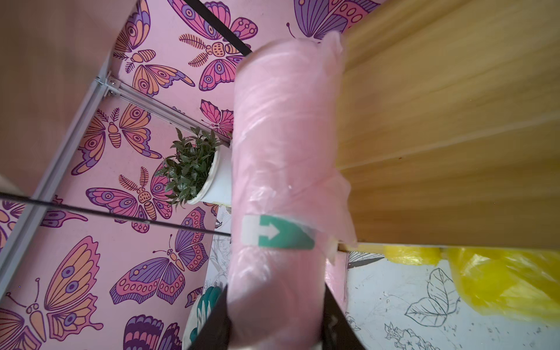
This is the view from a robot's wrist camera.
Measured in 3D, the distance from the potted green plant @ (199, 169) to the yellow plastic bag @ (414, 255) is 38.0 centimetres.
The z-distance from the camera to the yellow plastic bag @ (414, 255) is 20.7 centimetres.
